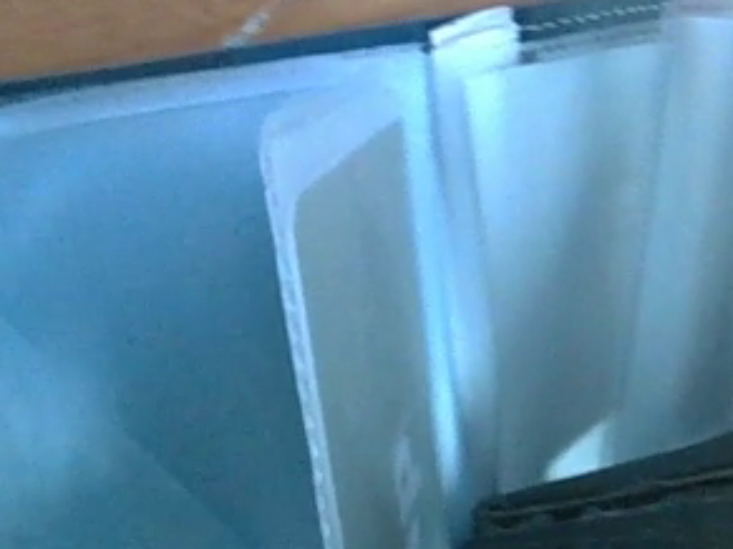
Of the surface at (313, 273) and the surface at (356, 1), which has the smaller depth?
surface at (313, 273)
Of the surface at (207, 144) and the surface at (502, 520), which has the smaller depth?
surface at (207, 144)
Of the surface at (421, 288) and the surface at (81, 104), which has the smaller depth?
surface at (81, 104)
i need the depth for the surface at (243, 104)
Report lengths in centimetres. Digits only.
11.1
Distance, the surface at (243, 104) to the surface at (313, 273)? Report lengths in centimetres. Digits only.
3.6
